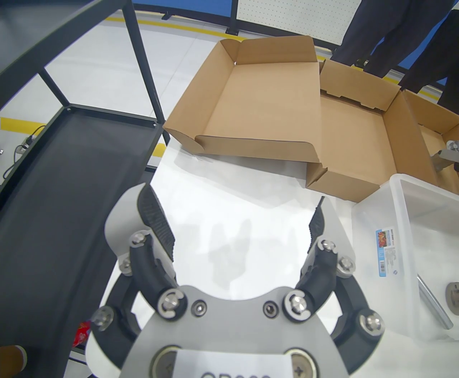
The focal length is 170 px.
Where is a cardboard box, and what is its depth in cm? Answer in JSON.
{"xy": [252, 100], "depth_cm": 34.6}
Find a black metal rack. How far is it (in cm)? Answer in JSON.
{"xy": [58, 197], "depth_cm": 43.0}
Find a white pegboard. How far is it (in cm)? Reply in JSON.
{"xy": [325, 20], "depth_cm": 130.8}
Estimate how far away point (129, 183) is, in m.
0.459
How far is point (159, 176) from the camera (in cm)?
29.5
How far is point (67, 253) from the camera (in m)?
0.380
